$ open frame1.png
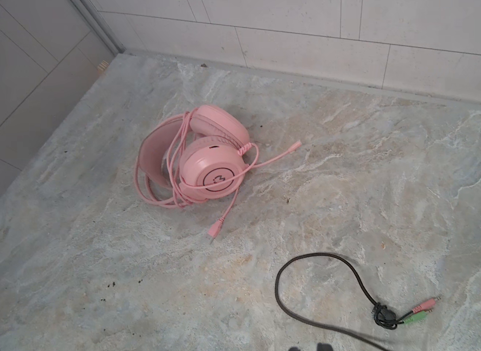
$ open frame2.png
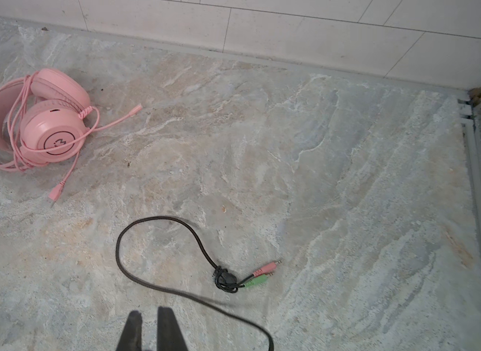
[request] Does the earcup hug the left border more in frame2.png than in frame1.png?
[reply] Yes.
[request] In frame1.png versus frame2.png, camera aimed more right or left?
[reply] Left.
